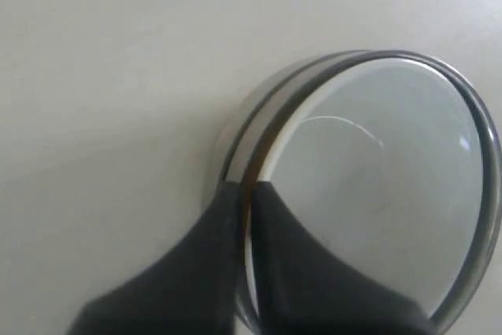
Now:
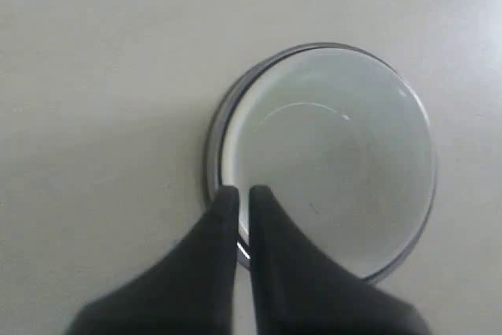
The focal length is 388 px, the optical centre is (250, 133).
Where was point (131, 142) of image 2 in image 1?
[107, 157]
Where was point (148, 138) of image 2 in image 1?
[129, 151]
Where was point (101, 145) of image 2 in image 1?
[65, 164]
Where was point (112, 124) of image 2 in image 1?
[79, 135]
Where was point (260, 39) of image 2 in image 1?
[277, 10]
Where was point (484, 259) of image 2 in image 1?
out of view
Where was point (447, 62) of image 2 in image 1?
[496, 35]
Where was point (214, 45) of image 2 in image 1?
[217, 19]
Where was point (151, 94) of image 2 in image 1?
[131, 91]
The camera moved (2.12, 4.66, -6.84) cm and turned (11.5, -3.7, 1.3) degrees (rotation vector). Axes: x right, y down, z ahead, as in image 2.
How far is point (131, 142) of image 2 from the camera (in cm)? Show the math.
Same point in image 1: (107, 157)
Lens distortion: small
Without the rotation = (107, 157) rotated by (-11.5, 3.7, -1.3) degrees = (132, 239)
Disparity in y = 239 − 142 = 97 px
Pixels from centre = 239 − 133 = 106 px
Depth = (focal length × move down − pixels from centre × move ahead) / disparity = (388 × 4.66 − 106 × (-6.84)) / 97 = (1808.08 − (-725.04)) / 97 = 2533.12 / 97 = 26.1 cm
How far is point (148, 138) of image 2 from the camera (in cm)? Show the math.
Same point in image 1: (129, 151)
Lens distortion: small
Without the rotation = (129, 151) rotated by (-11.5, 3.7, -1.3) degrees = (154, 232)
Disparity in y = 232 − 138 = 94 px
Pixels from centre = 232 − 133 = 99 px
Depth = (focal length × move down − pixels from centre × move ahead) / disparity = (388 × 4.66 − 99 × (-6.84)) / 94 = (1808.08 − (-677.16)) / 94 = 2485.24 / 94 = 26.4 cm
